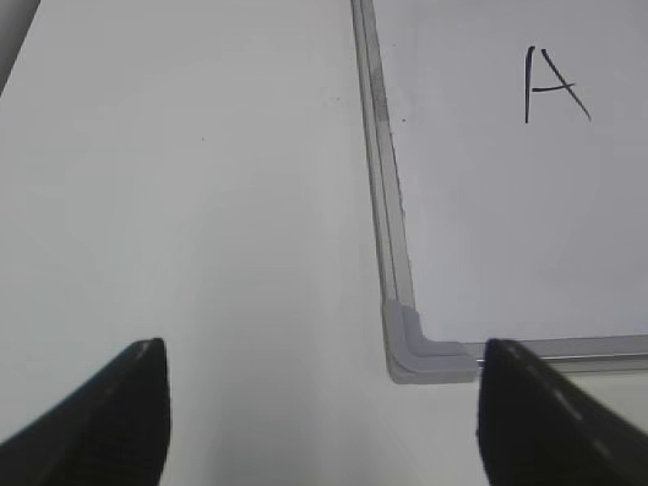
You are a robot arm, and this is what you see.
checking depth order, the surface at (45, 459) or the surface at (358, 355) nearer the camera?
the surface at (45, 459)
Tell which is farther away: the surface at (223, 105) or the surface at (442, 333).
the surface at (223, 105)
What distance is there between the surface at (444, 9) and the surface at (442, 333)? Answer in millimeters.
approx. 327 mm
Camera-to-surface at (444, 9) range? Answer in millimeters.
approx. 551 mm
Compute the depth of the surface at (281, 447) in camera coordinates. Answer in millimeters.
approx. 341 mm
